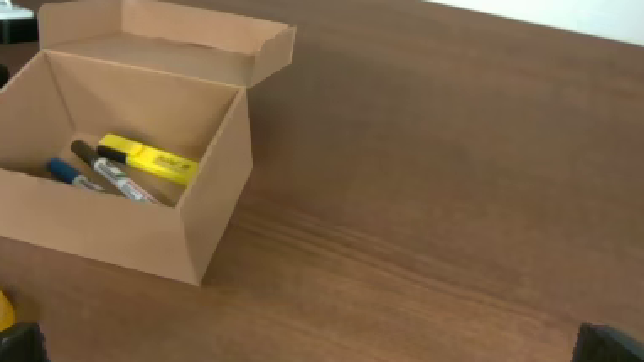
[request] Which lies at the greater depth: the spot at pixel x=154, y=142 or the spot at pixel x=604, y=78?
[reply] the spot at pixel x=604, y=78
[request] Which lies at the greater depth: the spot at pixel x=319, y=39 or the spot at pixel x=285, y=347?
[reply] the spot at pixel x=319, y=39
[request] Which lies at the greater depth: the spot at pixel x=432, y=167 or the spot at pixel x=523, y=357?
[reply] the spot at pixel x=432, y=167
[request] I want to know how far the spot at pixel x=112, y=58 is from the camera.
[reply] 18.5 inches
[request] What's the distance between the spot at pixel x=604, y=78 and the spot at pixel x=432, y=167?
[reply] 10.3 inches
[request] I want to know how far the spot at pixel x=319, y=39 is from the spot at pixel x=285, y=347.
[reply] 15.2 inches
